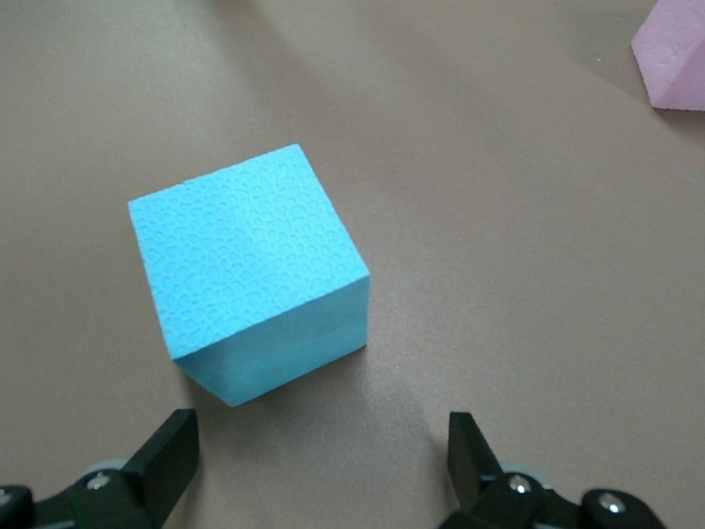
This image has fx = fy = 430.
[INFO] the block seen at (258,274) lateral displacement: left: 1.8 centimetres
